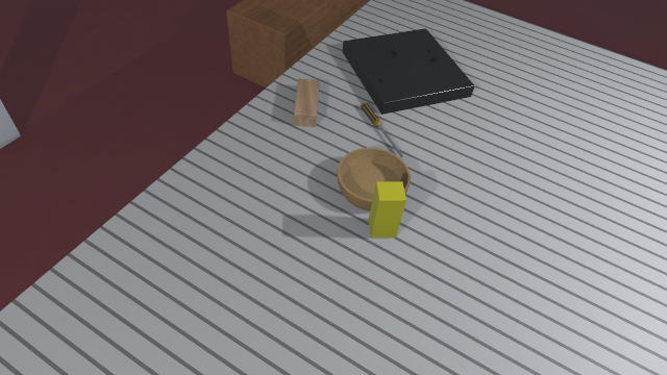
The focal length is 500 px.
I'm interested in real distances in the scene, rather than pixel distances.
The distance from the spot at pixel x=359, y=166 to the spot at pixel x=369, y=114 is 0.127 metres.
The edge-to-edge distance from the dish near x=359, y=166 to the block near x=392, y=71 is 0.122 metres.
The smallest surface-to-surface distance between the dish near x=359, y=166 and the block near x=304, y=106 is 0.105 metres.
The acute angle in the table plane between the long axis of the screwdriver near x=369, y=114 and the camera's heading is 29°.
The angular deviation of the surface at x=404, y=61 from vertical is 90°.
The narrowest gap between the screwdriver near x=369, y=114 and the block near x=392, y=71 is 0.016 metres.
